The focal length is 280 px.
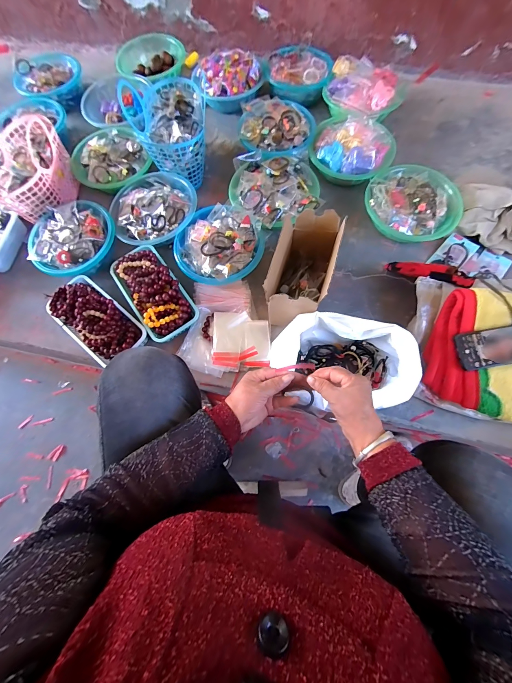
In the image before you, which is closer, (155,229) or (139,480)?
(139,480)

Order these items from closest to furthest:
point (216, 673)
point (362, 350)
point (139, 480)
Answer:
point (216, 673) < point (139, 480) < point (362, 350)

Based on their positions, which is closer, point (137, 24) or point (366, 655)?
point (366, 655)

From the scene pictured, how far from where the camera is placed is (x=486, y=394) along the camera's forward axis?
569 mm

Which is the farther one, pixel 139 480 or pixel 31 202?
pixel 31 202

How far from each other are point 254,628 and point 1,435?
102.0 cm

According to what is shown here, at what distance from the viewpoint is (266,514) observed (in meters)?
0.32

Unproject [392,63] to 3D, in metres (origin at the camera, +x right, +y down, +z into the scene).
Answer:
(0.467, -0.954, 0.945)

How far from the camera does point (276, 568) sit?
239mm

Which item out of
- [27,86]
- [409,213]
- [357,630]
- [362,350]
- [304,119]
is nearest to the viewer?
[357,630]

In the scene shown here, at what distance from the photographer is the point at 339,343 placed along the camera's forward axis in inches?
26.59

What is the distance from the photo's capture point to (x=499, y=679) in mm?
209

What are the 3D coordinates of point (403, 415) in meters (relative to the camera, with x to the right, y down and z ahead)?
(0.340, 0.170, 0.633)

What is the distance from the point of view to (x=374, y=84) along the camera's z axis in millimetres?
786

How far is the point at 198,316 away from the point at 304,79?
84.7cm

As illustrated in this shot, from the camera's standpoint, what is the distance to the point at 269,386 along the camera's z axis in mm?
411

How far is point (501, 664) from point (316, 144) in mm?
996

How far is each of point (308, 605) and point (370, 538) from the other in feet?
0.73

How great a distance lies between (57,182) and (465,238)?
1.12 metres

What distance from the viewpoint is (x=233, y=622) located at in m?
0.20

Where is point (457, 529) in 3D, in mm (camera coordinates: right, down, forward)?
(209, 195, 286)

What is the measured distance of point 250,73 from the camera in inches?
34.59

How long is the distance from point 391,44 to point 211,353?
3.875 feet
